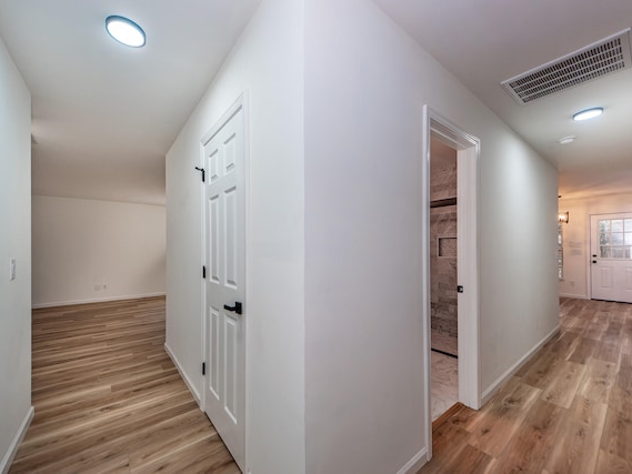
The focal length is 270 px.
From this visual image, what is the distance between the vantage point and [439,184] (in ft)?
11.7

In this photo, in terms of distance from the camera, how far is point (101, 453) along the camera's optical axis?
1.68m

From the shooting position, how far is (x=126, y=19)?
1.40 metres

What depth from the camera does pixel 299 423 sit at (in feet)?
3.53

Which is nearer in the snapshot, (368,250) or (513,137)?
(368,250)

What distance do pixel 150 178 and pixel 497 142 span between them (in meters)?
4.92

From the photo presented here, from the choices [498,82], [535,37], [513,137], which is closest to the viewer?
[535,37]

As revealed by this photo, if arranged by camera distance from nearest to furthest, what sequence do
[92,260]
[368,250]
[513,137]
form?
[368,250] → [513,137] → [92,260]

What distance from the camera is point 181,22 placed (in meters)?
1.44

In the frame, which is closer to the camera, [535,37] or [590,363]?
[535,37]

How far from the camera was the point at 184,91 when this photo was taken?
209cm

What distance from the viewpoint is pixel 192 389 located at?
2.37m

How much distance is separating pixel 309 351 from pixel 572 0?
2095mm

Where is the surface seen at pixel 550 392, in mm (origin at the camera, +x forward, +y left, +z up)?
(2462, -2094, -1394)

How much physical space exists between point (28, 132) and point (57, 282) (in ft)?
18.0

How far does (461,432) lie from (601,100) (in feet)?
9.26

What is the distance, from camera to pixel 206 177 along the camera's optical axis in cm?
209

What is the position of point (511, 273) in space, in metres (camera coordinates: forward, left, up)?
(2.72, -1.94, -0.36)

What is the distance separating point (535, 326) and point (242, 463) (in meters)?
3.53

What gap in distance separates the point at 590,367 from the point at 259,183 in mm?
3953

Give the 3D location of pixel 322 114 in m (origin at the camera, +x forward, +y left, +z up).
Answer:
(1.14, -0.03, 0.52)

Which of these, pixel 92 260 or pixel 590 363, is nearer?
pixel 590 363

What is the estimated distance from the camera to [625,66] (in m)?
1.83
